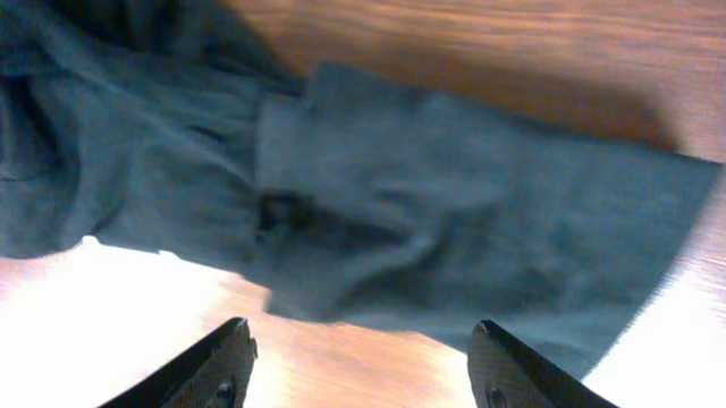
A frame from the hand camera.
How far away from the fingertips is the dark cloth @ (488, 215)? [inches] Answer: 4.6 inches in a straight line.
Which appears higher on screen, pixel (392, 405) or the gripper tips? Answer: The gripper tips are higher in the photo.
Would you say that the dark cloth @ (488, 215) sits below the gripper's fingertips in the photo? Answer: No.
